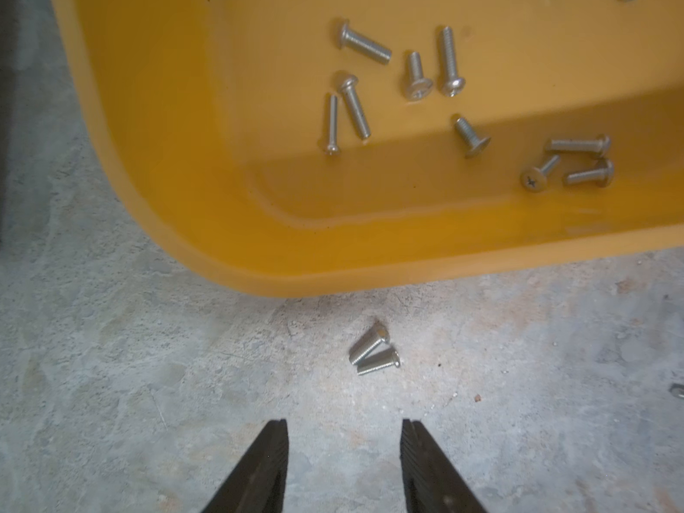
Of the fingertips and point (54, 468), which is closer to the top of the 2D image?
the fingertips
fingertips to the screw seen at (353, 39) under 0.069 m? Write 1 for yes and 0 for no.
0
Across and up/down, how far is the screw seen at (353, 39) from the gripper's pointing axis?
right by 0.002 m, then up by 0.111 m
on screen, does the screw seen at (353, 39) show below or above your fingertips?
above
